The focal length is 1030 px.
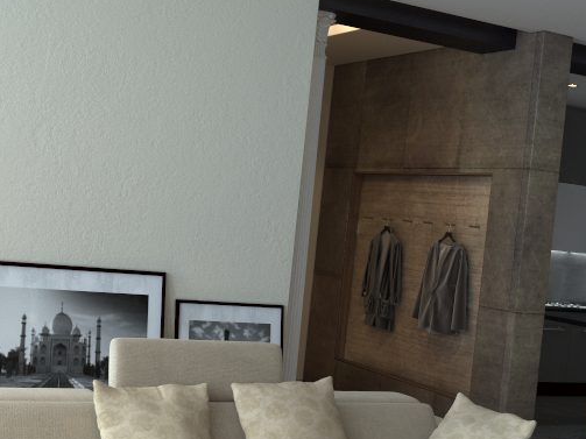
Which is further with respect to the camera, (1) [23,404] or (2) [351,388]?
(2) [351,388]

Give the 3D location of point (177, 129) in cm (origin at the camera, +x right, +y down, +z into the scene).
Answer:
(-66, -51, 595)

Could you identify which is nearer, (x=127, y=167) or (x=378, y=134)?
(x=127, y=167)

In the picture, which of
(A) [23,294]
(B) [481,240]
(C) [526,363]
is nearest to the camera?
(A) [23,294]

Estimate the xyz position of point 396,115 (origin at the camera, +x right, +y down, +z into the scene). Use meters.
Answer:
(0.88, -0.88, 8.72)

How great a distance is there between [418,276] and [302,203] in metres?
1.95

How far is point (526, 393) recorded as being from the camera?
7.23 m

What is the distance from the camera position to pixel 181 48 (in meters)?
5.93

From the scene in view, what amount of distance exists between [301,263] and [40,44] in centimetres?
225

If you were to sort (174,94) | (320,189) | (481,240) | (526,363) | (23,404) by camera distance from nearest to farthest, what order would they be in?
(23,404)
(174,94)
(526,363)
(481,240)
(320,189)

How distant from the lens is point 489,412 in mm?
4696

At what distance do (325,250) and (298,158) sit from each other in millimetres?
3341

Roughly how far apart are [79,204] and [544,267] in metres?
3.36

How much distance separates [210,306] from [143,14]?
67.5 inches

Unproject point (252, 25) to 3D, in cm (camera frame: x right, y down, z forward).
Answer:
(-24, -115, 613)

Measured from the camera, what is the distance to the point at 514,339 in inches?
282

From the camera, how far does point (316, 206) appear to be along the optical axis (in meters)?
9.72

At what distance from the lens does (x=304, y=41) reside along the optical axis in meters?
6.29

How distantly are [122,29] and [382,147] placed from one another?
3568 mm

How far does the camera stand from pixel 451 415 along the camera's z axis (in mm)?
4784

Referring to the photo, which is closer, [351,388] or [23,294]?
[23,294]

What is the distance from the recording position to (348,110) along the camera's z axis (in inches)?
371

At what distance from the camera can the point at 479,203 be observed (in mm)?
7786
